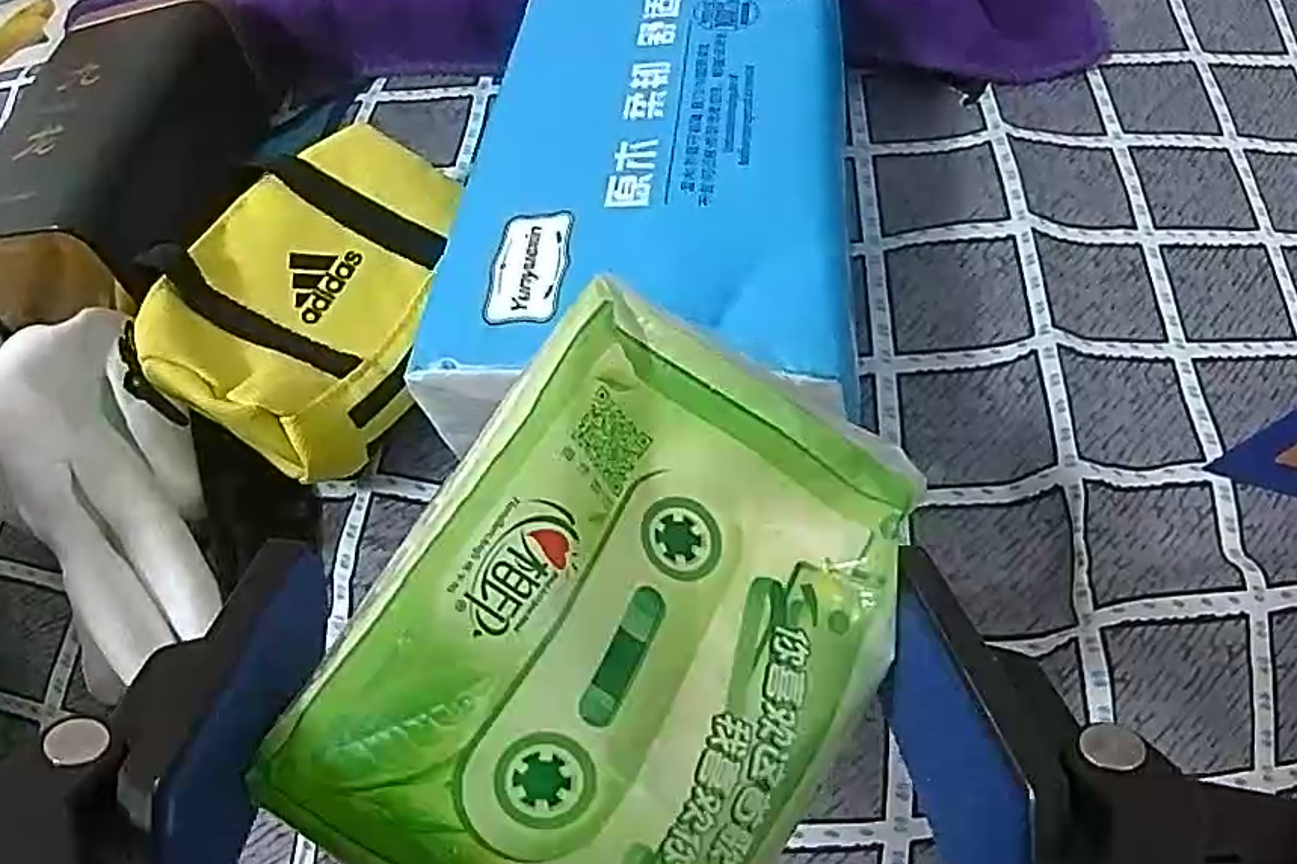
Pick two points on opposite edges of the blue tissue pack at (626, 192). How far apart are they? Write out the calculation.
Physical span ≈ 8.6 cm
Endpoints: (463, 200), (844, 183)
Span in the image = √((844 - 463)² + (200 - 183)²) = 381 px
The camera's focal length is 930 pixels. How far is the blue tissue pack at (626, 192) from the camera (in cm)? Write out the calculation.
Depth = focal length · physical span / span in the image = 930 · 8.6 / 381 = 21.0 cm
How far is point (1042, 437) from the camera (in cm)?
20.0
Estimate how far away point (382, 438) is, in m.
0.236
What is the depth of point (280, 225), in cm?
24.8
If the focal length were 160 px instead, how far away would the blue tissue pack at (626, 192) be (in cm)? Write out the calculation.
Depth = focal length · physical span / span in the image = 160 · 8.6 / 381 = 3.6 cm
